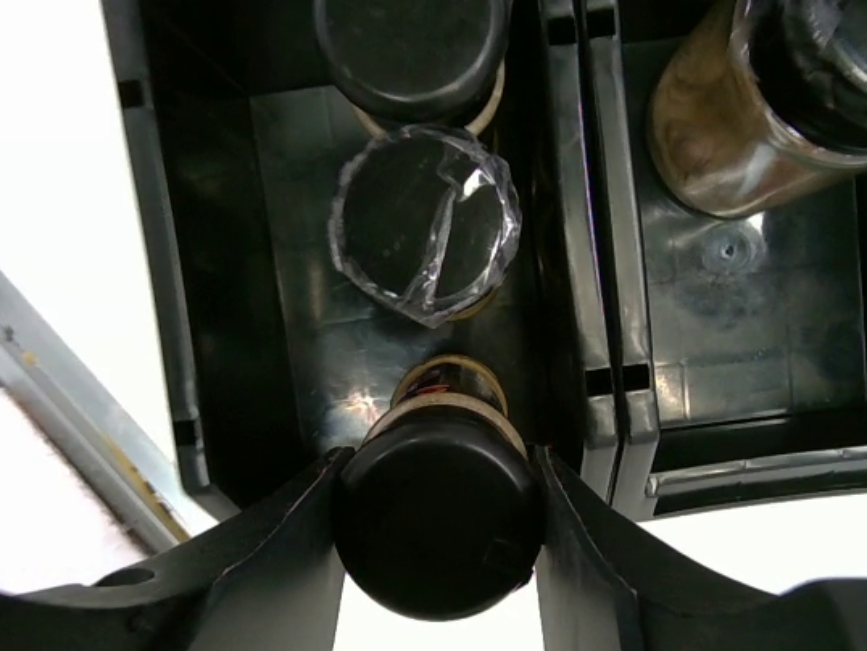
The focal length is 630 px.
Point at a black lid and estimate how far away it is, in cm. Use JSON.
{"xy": [411, 60], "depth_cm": 12.9}
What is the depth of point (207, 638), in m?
0.066
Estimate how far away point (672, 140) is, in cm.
20.5
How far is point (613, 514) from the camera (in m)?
0.104
